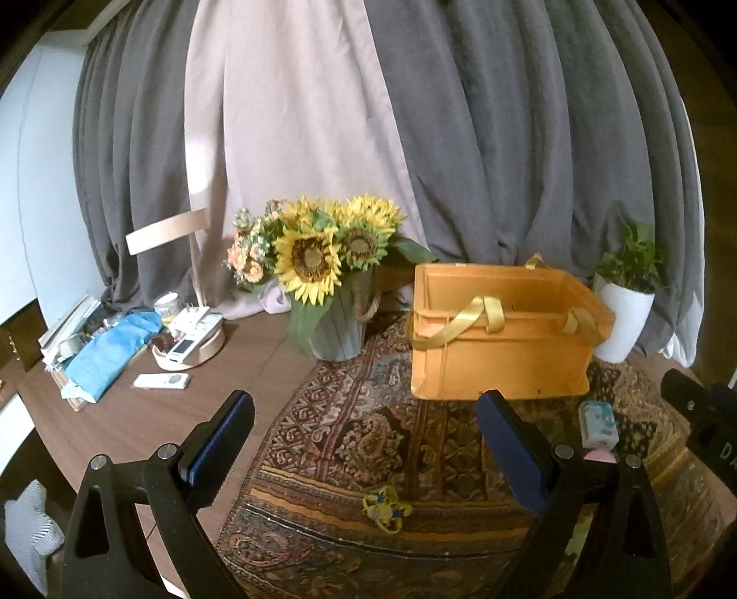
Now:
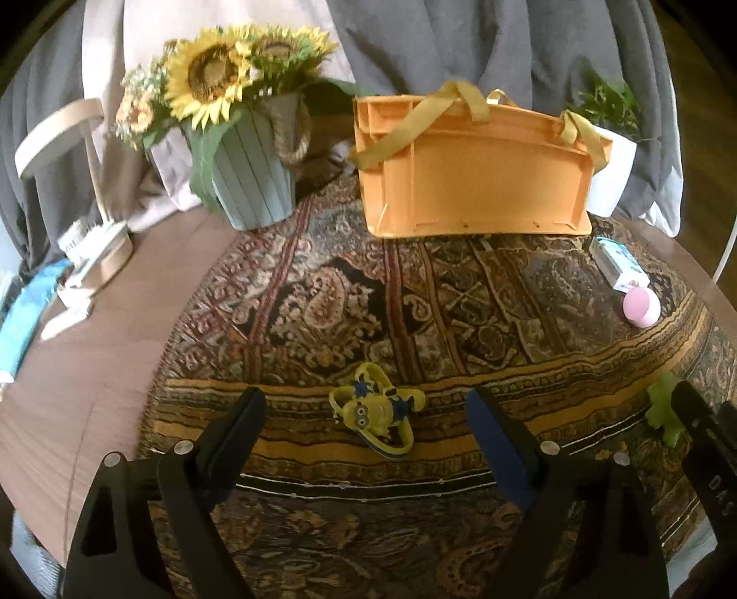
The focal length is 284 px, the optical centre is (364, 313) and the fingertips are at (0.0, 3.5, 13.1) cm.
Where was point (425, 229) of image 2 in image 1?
[450, 395]
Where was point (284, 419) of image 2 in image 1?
[335, 505]
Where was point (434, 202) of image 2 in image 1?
[458, 378]
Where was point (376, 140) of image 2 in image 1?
[422, 338]
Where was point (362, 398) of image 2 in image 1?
[379, 504]
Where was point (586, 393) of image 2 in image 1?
[517, 524]
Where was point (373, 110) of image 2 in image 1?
[422, 318]
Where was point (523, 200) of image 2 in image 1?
[528, 376]
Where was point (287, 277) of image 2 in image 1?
[350, 415]
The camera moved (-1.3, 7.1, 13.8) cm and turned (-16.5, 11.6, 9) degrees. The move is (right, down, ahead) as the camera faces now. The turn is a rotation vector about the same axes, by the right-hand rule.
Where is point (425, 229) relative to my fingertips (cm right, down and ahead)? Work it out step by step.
In image 1: (450, 395)
Lens distortion: too large to triangulate
Estimated depth: about 26.8 cm
Right of the camera: about 6.0 cm
Down from the camera: about -8.3 cm
Offset = (right, down, depth) - fingertips = (6.0, -8.3, 26.8) - (0.0, 3.5, 13.1) = (6.0, -11.8, 13.7) cm
Is that point where the fingertips would close? no
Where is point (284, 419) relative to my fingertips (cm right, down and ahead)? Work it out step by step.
In image 1: (335, 505)
Lens distortion: too large to triangulate
Estimated depth: about 15.4 cm
Right of the camera: about -4.7 cm
Down from the camera: about 6.2 cm
Offset = (right, down, depth) - fingertips = (-4.7, 6.2, 15.4) - (0.0, 3.5, 13.1) = (-4.7, 2.7, 2.3) cm
Is that point where the fingertips would close? no
